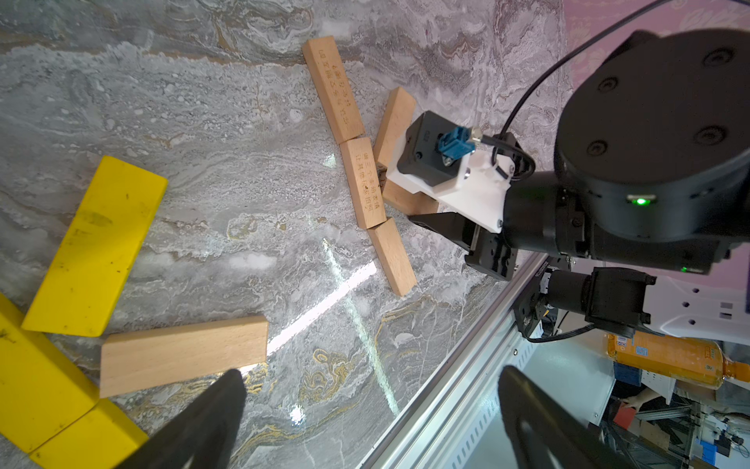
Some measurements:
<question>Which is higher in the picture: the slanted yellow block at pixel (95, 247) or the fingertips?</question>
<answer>the slanted yellow block at pixel (95, 247)</answer>
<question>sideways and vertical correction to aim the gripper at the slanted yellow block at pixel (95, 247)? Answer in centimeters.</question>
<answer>14.9cm left, then 1.6cm up</answer>
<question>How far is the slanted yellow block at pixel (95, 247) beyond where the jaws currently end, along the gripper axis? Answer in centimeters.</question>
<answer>6.0cm</answer>
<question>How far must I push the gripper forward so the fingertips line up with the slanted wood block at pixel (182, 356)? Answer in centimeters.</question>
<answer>5.3cm</answer>
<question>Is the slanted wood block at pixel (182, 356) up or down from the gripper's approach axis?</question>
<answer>down</answer>
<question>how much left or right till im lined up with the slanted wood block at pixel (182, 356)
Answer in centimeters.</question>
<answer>12.0cm left</answer>
